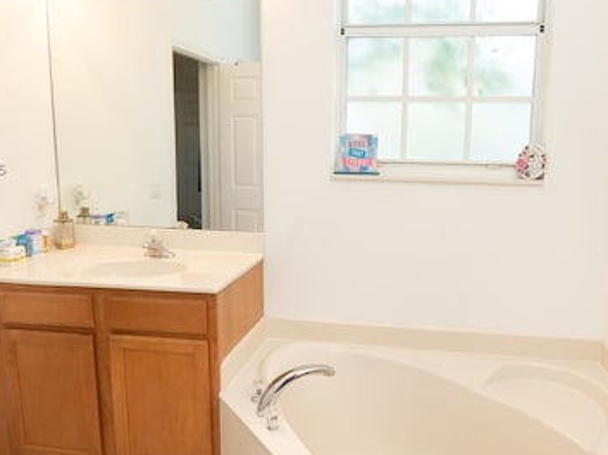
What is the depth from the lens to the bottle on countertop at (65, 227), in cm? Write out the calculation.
Opposite edges: (62, 210), (64, 249)
Real span parallel to the image plane ~ 18.6 cm
Apparent span = sqrt((64 - 62)**2 + (249 - 210)**2) = 39 px
Focal length ~ 450 px
Depth = focal length * real span / apparent span = 450 * 18.6 / 39 = 214.6 cm
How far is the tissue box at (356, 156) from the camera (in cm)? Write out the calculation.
Opposite edges: (336, 154), (377, 154)
Real span parallel to the image plane ~ 18.2 cm
Apparent span = 377 - 336 = 41 px
Depth = focal length * real span / apparent span = 450 * 18.2 / 41 = 199.8 cm
